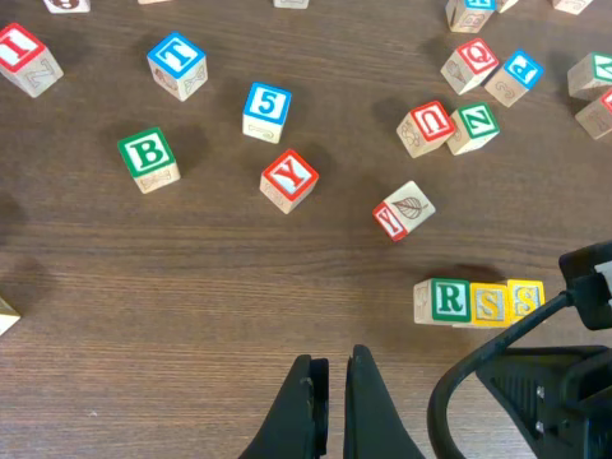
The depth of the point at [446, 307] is eleven inches.
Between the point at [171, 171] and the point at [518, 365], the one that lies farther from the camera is the point at [171, 171].
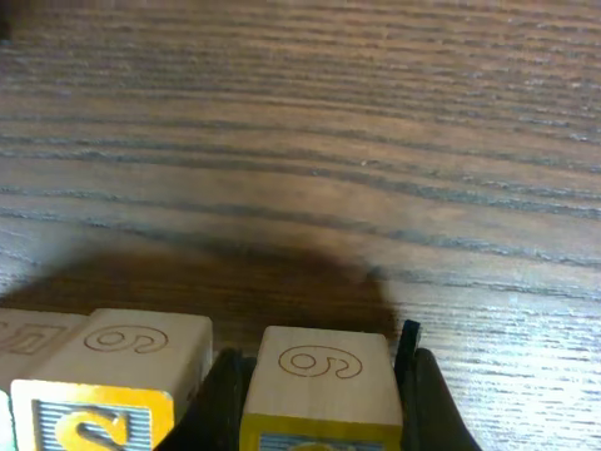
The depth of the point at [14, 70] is four inches.
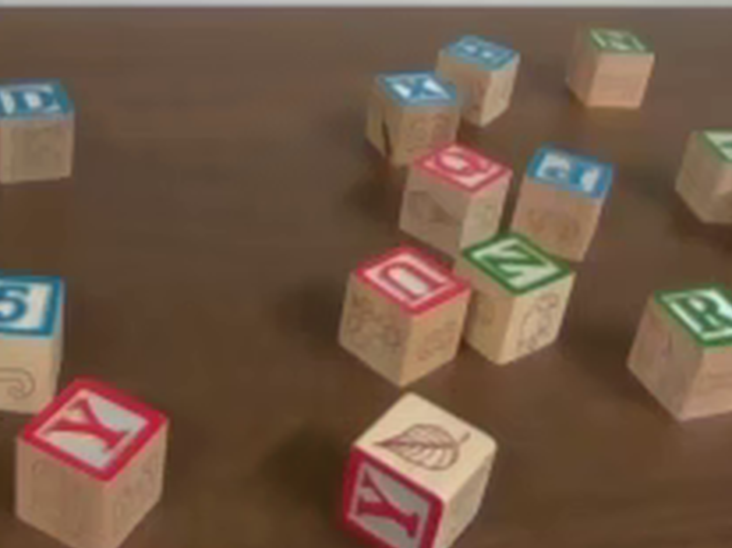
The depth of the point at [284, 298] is seventeen inches.
